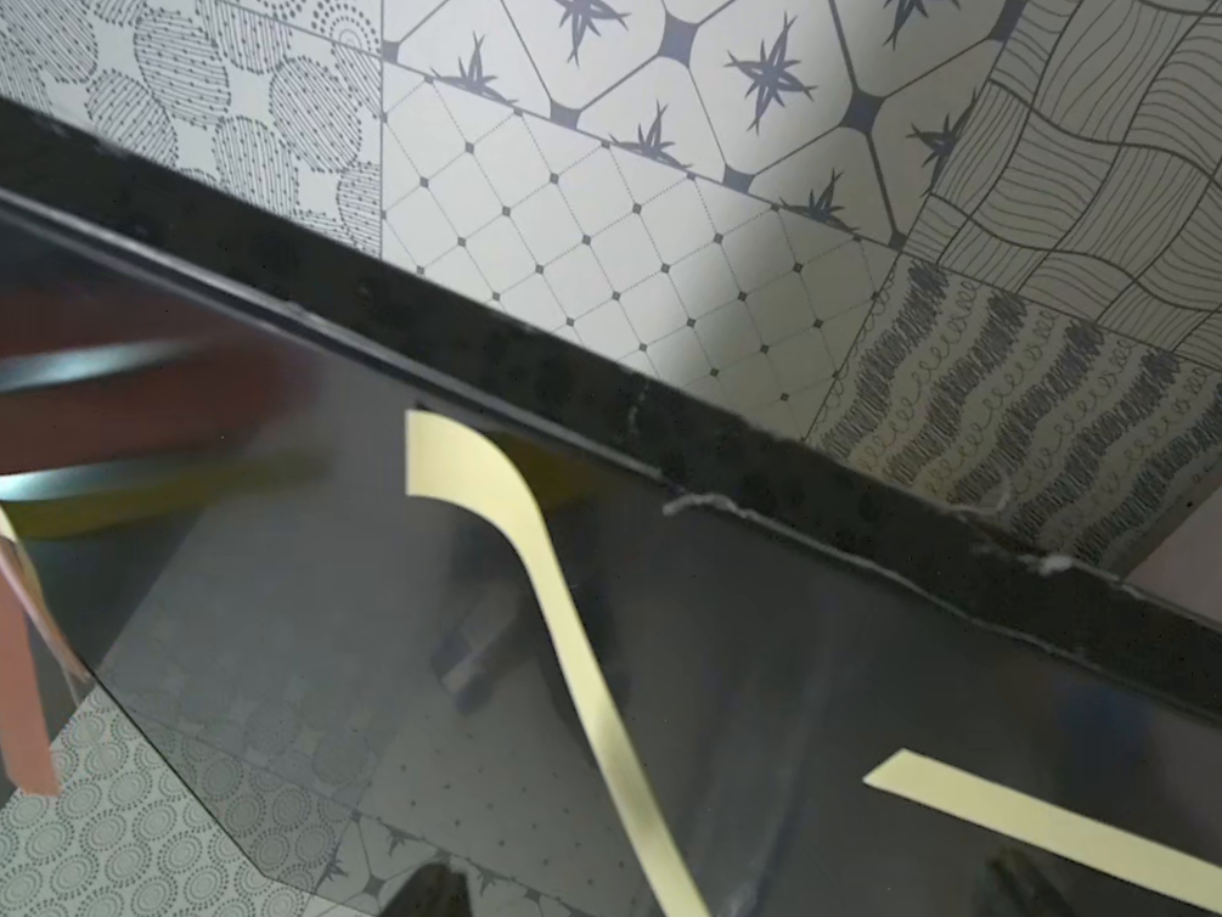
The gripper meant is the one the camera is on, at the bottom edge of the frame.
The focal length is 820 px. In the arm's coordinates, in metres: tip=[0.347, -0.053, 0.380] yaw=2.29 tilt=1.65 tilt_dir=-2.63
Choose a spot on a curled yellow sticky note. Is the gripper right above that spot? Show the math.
Curled yellow sticky note: at (566, 628)
Where the gripper would land: right of the image
Error right in the image ≈ 0.001 m
Error up in the image ≈ 0.043 m
Image right, in the arm's axes = (cos(yaw), sin(yaw)) = (cos(2.29), sin(2.29)) = (-0.659, 0.752)
Image up, in the arm's axes = (-sin(yaw), cos(yaw)) = (-0.752, -0.659)
Move = error right × image right + error up × image up = 0.001 × (-0.659, 0.752) + 0.043 × (-0.752, -0.659) = (-0.033, -0.028) m
Target = tip + move = (0.347, -0.053) + (-0.033, -0.028) = (0.314, -0.081) m
Distance to move = √((-0.033)² + (-0.028)²) = 0.043 m
Lined up (within 0.02 m)? 0.043 ≥ 0.02, so no
